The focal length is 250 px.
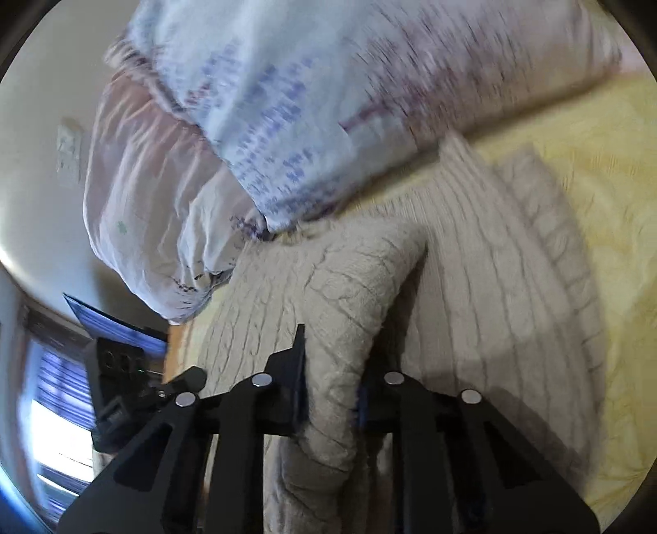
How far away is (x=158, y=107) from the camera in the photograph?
213 millimetres

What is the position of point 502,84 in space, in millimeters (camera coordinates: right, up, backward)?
(106, 111, -95)

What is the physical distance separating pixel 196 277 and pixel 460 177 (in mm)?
393

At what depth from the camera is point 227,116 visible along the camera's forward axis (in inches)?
6.98

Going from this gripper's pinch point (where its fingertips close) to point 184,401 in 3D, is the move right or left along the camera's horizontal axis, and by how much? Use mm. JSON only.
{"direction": "left", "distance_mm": 47}

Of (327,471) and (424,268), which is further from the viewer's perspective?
(424,268)

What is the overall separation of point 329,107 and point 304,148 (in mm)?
41

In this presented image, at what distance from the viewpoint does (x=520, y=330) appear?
78 millimetres

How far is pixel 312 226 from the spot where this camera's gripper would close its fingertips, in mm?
122

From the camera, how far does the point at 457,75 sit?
10.1cm

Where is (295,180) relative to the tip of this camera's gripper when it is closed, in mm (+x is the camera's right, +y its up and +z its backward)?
(-29, 108, -71)

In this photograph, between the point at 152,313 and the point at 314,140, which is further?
the point at 152,313

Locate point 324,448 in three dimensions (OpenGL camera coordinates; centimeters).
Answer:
(-0.1, -6.5, -7.4)

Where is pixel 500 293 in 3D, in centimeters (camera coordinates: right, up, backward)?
(7.6, -1.1, -9.2)

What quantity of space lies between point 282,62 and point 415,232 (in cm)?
14.1

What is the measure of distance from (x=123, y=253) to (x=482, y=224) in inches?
19.29

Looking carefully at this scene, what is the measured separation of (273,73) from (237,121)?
0.196ft

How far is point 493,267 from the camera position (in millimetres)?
98

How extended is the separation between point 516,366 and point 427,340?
48mm

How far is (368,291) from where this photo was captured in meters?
0.10

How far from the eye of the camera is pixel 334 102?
140 mm

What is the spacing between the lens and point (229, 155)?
217 millimetres

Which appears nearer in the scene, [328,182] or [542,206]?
[542,206]

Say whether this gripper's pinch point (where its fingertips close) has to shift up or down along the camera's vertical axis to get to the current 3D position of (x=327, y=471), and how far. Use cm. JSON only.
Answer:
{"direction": "down", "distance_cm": 4.3}

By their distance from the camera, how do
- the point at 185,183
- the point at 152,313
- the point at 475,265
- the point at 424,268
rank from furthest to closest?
1. the point at 152,313
2. the point at 185,183
3. the point at 424,268
4. the point at 475,265

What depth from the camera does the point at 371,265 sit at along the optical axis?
0.365 feet

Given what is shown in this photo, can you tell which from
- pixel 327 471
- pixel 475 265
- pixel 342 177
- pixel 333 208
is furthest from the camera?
pixel 333 208
